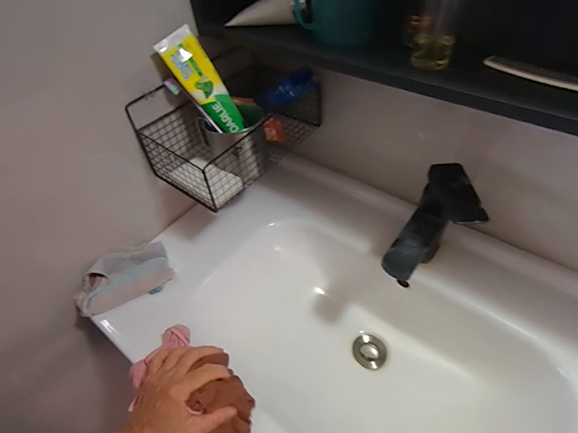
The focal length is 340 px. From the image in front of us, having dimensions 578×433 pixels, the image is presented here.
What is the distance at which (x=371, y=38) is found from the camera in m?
0.44

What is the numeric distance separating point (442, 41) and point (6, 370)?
73.6cm

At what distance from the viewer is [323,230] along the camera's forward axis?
0.65 metres

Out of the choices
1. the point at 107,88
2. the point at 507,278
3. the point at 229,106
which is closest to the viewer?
the point at 107,88

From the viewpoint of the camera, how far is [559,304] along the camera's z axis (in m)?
0.55

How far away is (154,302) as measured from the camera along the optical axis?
54.5 cm

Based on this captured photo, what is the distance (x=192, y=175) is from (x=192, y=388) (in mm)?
269

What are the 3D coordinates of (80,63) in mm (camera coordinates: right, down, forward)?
(-208, -153, 339)

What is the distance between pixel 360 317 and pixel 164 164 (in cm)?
43.8

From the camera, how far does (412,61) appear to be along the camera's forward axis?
37.3cm

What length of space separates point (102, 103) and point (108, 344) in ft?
1.34

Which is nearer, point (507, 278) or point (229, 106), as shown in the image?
point (229, 106)

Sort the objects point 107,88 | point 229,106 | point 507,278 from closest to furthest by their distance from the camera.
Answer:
1. point 107,88
2. point 229,106
3. point 507,278

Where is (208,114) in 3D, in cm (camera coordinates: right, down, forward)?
(-12.4, -15.9, 52.7)

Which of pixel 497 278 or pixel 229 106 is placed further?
pixel 497 278

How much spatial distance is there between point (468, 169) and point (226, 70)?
45.8cm

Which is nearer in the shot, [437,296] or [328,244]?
[437,296]

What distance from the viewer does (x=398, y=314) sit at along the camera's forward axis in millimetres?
598

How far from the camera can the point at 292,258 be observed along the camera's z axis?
24.90 inches

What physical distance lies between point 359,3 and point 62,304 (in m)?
0.62

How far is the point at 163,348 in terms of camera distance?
0.46 meters

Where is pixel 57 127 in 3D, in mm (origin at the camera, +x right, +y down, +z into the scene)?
(-301, -115, 441)

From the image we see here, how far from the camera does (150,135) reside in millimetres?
529
